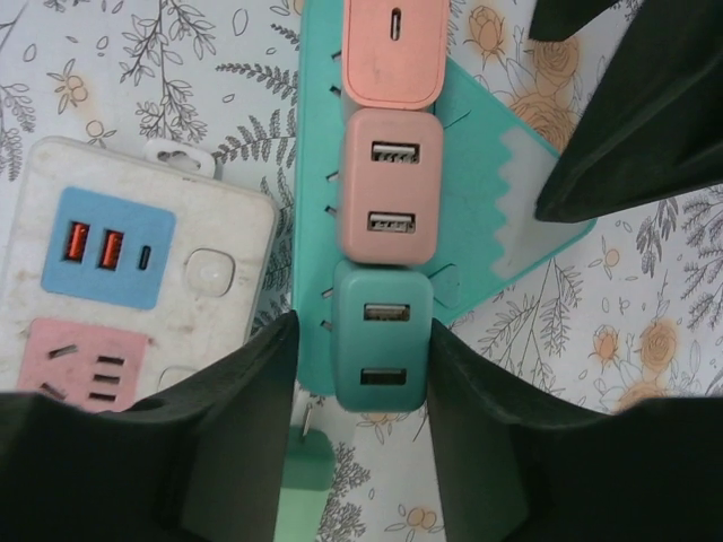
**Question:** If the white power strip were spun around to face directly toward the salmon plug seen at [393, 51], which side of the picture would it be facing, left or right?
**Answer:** right

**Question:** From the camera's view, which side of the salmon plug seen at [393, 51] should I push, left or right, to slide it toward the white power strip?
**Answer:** right

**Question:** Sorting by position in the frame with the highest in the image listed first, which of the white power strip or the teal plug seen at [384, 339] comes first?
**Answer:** the white power strip

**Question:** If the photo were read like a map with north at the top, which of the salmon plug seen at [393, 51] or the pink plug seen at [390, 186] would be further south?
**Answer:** the pink plug

